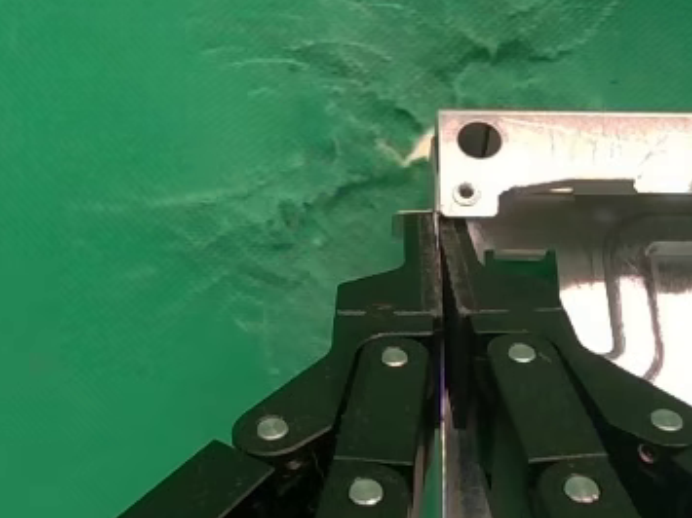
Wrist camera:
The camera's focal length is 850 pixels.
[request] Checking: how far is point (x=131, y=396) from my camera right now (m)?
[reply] 0.183 m.
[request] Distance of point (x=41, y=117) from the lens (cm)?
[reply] 18.4 cm.
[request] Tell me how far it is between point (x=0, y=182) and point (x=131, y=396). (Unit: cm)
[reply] 5.3 cm.
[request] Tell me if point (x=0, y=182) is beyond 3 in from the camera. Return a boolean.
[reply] True
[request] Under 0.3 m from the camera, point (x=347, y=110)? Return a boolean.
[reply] True
